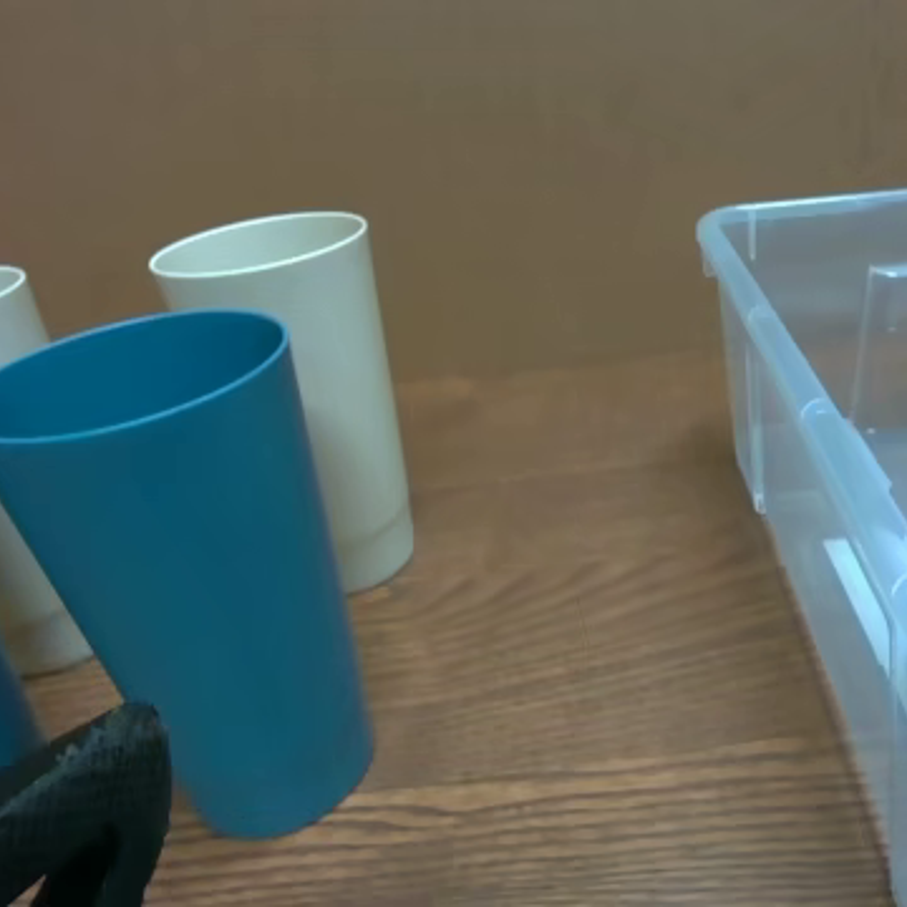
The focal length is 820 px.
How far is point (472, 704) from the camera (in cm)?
32.9
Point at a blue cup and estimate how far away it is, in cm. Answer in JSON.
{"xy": [129, 429], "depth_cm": 19.9}
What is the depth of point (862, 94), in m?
0.540
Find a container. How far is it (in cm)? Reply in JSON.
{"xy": [880, 280], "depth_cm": 43.5}
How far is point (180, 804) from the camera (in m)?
0.299
